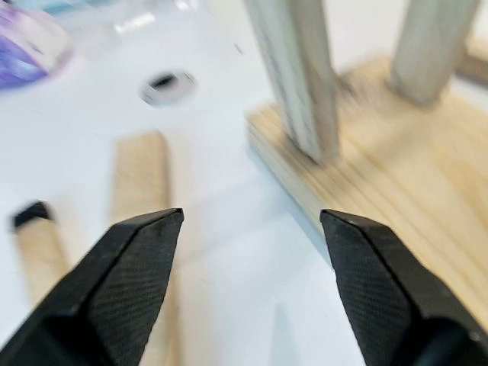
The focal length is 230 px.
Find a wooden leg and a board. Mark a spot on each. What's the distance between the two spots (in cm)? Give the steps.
Wooden leg: at (438, 24), depth ≈ 12.3 cm
Board: at (410, 171), depth ≈ 13.3 cm
Offset across the image ≈ 7.9 cm
Depth offset = 13.3 - 12.3 = 1.0 cm
Distance = √(offset across the image² + depth offset²) = √(7.9² + 1.0²) = 8.0 cm
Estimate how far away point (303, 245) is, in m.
0.142
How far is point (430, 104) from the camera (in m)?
0.159
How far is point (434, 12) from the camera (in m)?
0.120
